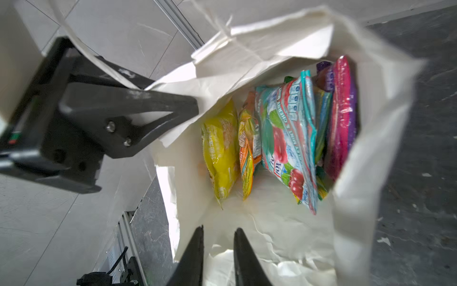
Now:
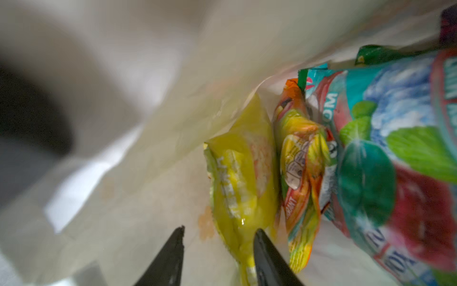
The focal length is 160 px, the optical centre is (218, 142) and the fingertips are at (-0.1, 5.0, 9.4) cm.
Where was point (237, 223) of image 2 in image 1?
[213, 161]
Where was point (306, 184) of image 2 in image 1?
[248, 141]
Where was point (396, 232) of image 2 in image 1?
[275, 154]
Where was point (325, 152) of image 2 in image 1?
[252, 127]
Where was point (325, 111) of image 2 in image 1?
[257, 107]
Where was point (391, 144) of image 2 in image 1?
[270, 117]
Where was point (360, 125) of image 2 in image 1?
[265, 112]
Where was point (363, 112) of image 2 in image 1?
[265, 106]
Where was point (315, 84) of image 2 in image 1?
[257, 94]
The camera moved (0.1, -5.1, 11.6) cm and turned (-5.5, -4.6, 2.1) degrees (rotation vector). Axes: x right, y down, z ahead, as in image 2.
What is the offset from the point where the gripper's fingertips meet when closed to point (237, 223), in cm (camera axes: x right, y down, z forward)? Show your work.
Same point in image 1: (213, 161)
Lens distortion: small
With the camera's turn undone = (213, 161) rotated by (5.5, 4.6, -2.1) degrees = (226, 145)
Disparity in y = 145 - 223 = -78 px
Pixels from centre = 145 - 142 = 3 px
Depth = (focal length * move down - pixels from centre * move ahead) / disparity = (160 * (-5.1) - 3 * 11.6) / (-78) = (-816 - 34.8) / (-78) = -850.8 / (-78) = 10.9 cm
Right of the camera ≈ 1.3 cm
Down from the camera ≈ 5.1 cm
Offset = (right, down, depth) - fingertips = (1.3, 5.1, 10.9) - (-0.1, 5.0, 9.4) = (1.4, 0.1, 1.5) cm
Would the fingertips close on that exact spot? maybe
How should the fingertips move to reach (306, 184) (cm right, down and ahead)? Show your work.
Same point in image 1: (248, 141)
Lens distortion: small
With the camera's turn undone = (248, 141) rotated by (5.5, 4.6, -2.1) degrees = (261, 124)
Disparity in y = 124 - 184 = -60 px
Pixels from centre = 124 - 142 = -18 px
Depth = (focal length * move down - pixels from centre * move ahead) / disparity = (160 * (-5.1) - (-18) * 11.6) / (-60) = (-816 - (-208.8)) / (-60) = -607.2 / (-60) = 10.1 cm
Right of the camera ≈ 5.6 cm
Down from the camera ≈ 2.4 cm
Offset = (right, down, depth) - fingertips = (5.6, 2.4, 10.1) - (-0.1, 5.0, 9.4) = (5.7, -2.6, 0.7) cm
Would the fingertips close on that exact spot? no
